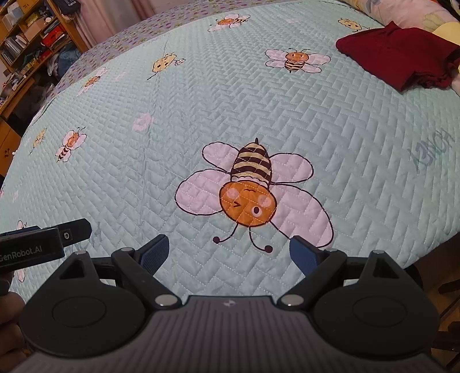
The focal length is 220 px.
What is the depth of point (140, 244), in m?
0.25
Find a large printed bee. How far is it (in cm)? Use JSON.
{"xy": [250, 189], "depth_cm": 25.4}
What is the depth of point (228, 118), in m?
0.32
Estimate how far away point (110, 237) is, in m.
0.27
